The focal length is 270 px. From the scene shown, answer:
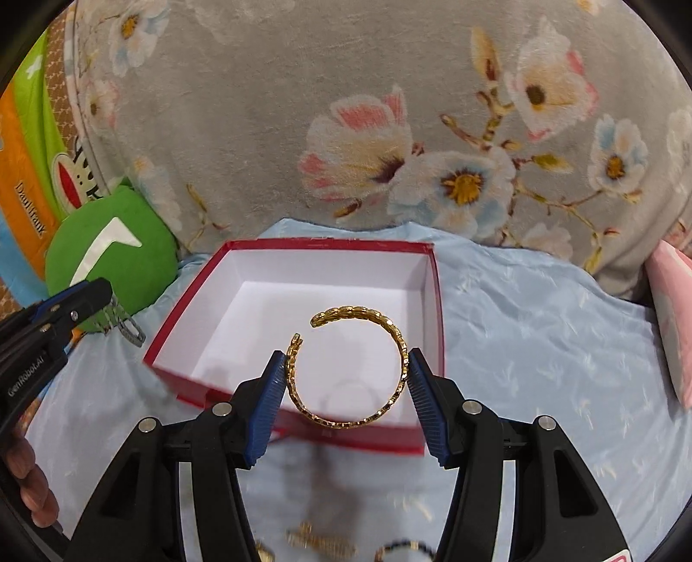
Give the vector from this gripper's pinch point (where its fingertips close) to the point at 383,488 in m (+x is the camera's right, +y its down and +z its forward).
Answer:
(0.035, 0.161, 0.084)

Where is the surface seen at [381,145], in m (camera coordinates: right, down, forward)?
(0.048, -0.208, 0.344)

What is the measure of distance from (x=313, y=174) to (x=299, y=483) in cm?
42.2

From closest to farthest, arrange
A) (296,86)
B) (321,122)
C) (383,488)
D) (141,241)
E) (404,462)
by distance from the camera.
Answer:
(383,488) < (404,462) < (296,86) < (321,122) < (141,241)

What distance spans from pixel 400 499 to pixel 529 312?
32.0 cm

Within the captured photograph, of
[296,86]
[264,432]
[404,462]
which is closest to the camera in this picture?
[264,432]

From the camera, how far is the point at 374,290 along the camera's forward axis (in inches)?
16.49

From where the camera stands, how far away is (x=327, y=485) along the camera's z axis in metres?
0.22

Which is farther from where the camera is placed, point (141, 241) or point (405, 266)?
point (141, 241)

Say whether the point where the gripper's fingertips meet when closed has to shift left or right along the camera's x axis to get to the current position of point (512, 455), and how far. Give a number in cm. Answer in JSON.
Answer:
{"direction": "right", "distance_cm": 5.0}

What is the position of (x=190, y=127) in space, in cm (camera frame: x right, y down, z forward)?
(-26.0, -27.1, 32.7)

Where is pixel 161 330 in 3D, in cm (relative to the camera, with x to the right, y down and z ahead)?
(-23.5, 5.0, 27.6)

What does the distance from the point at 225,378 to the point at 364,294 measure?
24.0cm

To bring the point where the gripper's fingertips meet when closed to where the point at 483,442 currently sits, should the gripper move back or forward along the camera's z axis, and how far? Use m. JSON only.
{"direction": "back", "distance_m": 0.072}

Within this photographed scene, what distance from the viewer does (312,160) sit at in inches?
14.78

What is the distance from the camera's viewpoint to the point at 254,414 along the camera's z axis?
0.07 metres

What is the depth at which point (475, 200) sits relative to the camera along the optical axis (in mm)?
385

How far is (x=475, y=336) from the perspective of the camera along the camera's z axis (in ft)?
1.15

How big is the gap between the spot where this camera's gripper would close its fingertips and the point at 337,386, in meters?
0.20

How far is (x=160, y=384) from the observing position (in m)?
0.31

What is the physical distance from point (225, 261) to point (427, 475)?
416 mm

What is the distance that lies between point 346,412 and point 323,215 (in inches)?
12.85

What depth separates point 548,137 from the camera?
10.50 inches

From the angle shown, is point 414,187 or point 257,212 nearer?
point 414,187

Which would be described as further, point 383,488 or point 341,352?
point 341,352

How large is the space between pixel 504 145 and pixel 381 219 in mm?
247

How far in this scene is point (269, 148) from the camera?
0.36 metres
